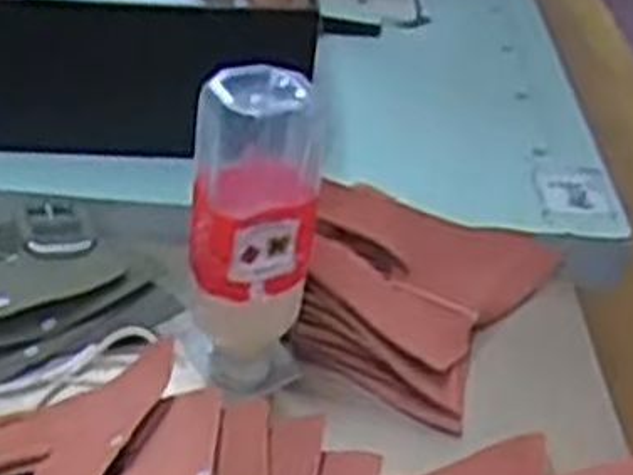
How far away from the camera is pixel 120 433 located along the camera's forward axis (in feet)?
1.780

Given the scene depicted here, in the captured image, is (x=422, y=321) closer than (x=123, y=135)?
Yes

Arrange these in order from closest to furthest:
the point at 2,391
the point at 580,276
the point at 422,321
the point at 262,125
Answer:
the point at 262,125 → the point at 2,391 → the point at 422,321 → the point at 580,276

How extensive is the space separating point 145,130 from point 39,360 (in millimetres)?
190

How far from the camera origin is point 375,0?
1.055 meters

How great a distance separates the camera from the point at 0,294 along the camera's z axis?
2.068 feet

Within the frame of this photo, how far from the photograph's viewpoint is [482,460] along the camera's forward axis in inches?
22.04

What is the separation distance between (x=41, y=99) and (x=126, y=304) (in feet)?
0.573

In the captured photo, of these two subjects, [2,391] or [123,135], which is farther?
[123,135]

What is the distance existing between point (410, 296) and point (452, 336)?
40mm

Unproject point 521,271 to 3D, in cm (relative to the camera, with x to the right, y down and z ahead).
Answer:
(12.4, 2.1, 74.3)

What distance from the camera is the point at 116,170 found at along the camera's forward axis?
0.770 m

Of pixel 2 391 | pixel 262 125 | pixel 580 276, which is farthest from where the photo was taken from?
pixel 580 276

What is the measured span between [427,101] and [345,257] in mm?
290

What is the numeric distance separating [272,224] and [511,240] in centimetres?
21.5

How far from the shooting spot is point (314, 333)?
0.646m

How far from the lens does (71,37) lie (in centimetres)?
74.4

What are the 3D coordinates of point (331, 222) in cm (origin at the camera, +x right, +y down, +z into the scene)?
(0.8, -0.8, 69.5)

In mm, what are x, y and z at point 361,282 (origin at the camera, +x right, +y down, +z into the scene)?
(25, 26, 675)

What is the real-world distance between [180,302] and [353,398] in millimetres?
108

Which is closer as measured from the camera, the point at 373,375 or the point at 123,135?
the point at 373,375

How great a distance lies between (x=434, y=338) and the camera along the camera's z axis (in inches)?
27.52

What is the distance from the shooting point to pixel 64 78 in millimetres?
751
